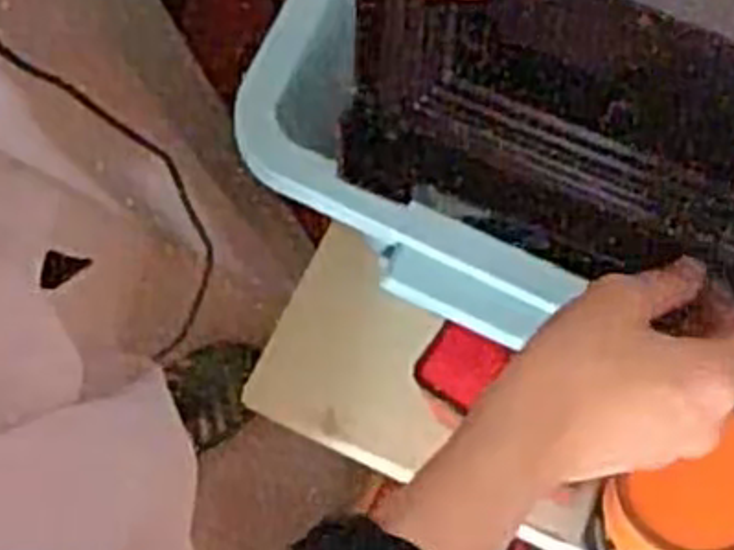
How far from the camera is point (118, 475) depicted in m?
0.583

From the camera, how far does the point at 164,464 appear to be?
0.665 metres

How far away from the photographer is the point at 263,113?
575 mm

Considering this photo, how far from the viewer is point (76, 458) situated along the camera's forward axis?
1.721 feet

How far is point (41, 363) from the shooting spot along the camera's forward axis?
525mm

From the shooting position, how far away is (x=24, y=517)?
470mm

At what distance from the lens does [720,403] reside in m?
0.445

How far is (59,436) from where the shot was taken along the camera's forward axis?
1.686 feet
